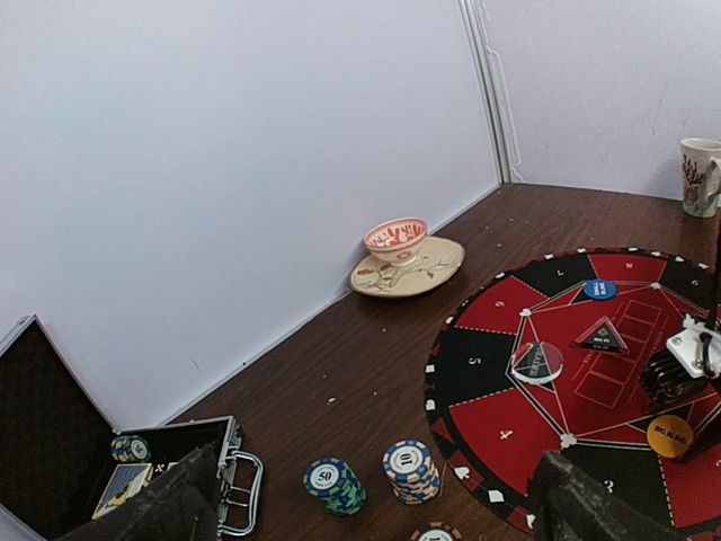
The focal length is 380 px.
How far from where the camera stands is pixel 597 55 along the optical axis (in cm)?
62.8

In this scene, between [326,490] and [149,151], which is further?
[149,151]

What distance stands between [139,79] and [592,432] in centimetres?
67.2

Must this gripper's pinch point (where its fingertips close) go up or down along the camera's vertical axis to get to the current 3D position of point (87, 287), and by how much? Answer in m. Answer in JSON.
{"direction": "up", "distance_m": 0.045}

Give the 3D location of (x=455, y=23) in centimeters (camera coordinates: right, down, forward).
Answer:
(20.9, -63.6, 77.0)

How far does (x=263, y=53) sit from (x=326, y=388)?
50.6cm

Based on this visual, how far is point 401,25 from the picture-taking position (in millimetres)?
667

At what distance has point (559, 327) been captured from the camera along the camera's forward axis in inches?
17.08

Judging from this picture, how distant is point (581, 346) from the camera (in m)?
0.395

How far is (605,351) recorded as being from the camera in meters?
0.375

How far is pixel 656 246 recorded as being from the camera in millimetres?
510

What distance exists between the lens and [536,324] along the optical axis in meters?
0.454

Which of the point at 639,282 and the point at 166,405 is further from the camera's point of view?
the point at 166,405

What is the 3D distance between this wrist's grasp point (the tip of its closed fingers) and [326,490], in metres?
0.232

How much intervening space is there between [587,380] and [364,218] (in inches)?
18.78

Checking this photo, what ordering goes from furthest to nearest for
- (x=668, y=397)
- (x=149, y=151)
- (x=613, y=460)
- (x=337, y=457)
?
(x=149, y=151) → (x=337, y=457) → (x=613, y=460) → (x=668, y=397)

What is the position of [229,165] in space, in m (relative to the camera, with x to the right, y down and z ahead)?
(-0.207, -0.171, 0.512)

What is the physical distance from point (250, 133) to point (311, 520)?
0.513m

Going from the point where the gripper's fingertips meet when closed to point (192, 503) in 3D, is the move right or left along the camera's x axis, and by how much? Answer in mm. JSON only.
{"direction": "left", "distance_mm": 48}

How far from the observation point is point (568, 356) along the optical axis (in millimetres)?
391

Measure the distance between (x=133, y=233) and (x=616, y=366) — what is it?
61.7 cm

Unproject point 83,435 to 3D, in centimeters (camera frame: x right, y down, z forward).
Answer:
(-37.7, 20.2, 37.2)

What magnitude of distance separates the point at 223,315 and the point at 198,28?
435 mm

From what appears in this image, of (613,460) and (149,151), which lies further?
(149,151)

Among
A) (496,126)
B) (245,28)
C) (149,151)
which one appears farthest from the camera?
(496,126)

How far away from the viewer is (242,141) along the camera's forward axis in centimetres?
51.8

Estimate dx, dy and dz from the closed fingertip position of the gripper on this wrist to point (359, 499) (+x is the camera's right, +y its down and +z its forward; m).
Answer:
(-0.011, 0.145, 0.213)
